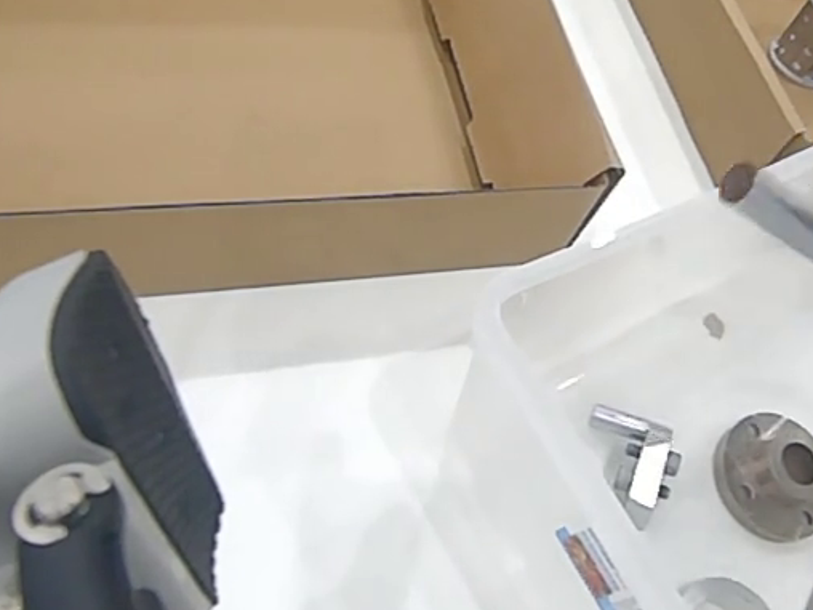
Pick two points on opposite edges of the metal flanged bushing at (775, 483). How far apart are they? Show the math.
Real size: about 5.4 cm
Endpoints: (758, 414), (790, 541)
Size in the image = sqrt((790 - 758)^2 + (541 - 414)^2) = 131 px
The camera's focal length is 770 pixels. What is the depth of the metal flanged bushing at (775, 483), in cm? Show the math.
Depth = focal length * real size / size in the image = 770 * 5.4 / 131 = 31.7 cm
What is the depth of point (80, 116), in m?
0.341
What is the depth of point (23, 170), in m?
0.320
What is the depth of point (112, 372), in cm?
9.9
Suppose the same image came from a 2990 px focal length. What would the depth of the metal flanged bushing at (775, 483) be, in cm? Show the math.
Depth = focal length * real size / size in the image = 2990 * 5.4 / 131 = 123.3 cm
